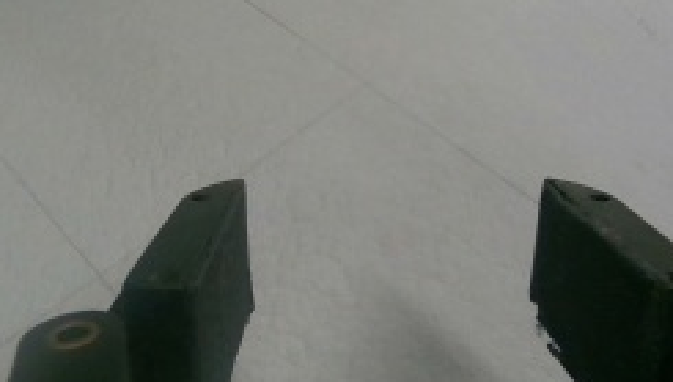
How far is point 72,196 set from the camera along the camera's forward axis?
0.158 m

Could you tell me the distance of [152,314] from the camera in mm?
71

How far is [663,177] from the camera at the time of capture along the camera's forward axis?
0.530 feet

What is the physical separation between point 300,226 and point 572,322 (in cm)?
7.9

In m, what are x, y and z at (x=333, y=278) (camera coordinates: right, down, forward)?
(-0.001, 0.021, 0.144)

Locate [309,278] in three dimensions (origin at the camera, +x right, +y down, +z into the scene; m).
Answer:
(-0.007, 0.021, 0.144)

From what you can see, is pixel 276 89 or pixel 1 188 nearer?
pixel 1 188

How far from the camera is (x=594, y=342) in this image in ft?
0.267

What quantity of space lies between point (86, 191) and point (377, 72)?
9.1cm

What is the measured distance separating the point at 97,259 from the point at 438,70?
11.2 centimetres

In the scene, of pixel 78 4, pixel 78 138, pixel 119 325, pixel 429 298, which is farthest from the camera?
pixel 78 4

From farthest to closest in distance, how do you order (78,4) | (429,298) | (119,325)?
(78,4), (429,298), (119,325)

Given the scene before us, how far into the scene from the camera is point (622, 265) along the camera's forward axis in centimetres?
7.4

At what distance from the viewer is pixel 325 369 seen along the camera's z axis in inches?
5.15

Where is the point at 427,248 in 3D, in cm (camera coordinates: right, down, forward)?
(2.3, 1.4, 14.9)

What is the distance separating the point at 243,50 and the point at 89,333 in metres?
0.137

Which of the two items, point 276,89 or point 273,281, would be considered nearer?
point 273,281

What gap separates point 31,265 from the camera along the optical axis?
5.74 inches

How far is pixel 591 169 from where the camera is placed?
163mm

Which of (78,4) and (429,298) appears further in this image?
(78,4)

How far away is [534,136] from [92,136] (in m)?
0.126

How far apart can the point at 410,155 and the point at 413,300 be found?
44mm

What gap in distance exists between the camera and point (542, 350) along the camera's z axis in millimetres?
133
